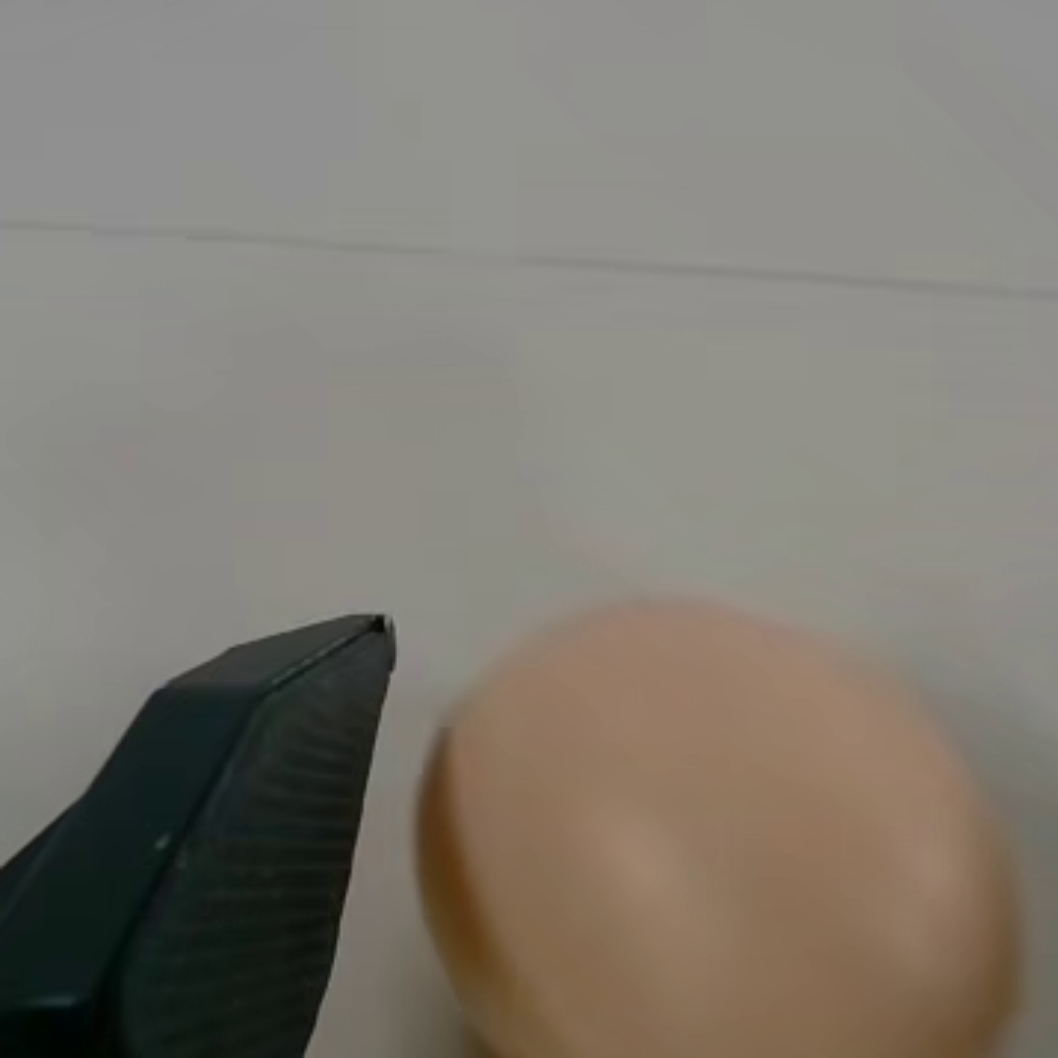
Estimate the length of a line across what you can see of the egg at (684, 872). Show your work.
True size ~ 5.0 cm
Endpoints: (439, 739), (994, 1041)
Size in pixels = sqrt((994 - 439)**2 + (1041 - 739)**2) = 632 px
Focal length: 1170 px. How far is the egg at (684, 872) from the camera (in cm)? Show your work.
Distance = focal length * true size / size in pixels = 1170 * 5.0 / 632 = 9.3 cm
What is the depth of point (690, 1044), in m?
0.078
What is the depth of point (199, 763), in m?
0.067
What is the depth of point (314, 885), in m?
0.080
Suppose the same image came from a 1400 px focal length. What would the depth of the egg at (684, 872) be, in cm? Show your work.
Distance = focal length * true size / size in pixels = 1400 * 5.0 / 632 = 11.1 cm
